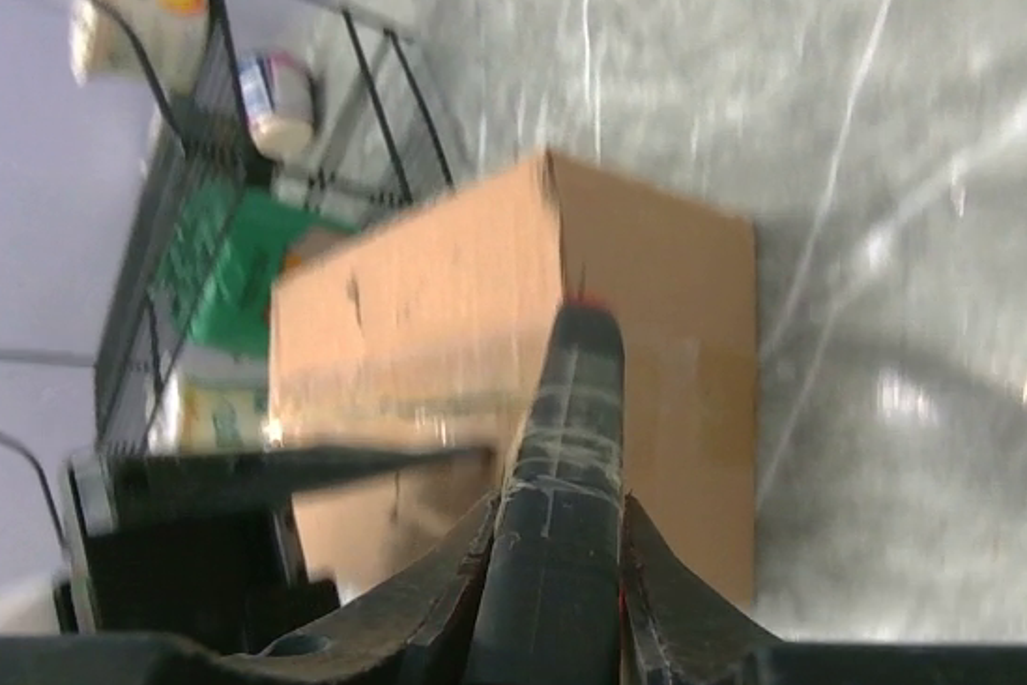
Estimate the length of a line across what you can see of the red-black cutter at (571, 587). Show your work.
Physical size: about 1.7 cm
Edge pixels: (486, 586), (619, 589)
Size in pixels = sqrt((619 - 486)^2 + (589 - 586)^2) = 133 px
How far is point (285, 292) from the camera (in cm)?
40.9
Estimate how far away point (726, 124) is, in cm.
31.5
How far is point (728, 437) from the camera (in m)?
0.284
